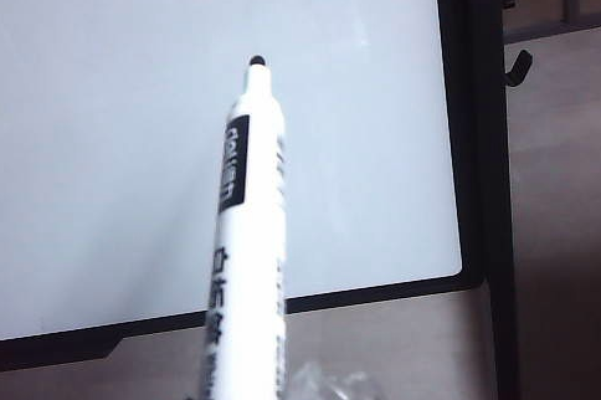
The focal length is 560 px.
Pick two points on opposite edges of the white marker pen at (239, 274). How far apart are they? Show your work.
Physical span: about 1.3 cm
Endpoints: (212, 272), (280, 277)
Apparent span = sqrt((280 - 212)^2 + (277 - 272)^2) = 68 px
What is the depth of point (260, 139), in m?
0.13
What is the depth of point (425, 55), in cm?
38.8
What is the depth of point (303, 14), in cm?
37.8
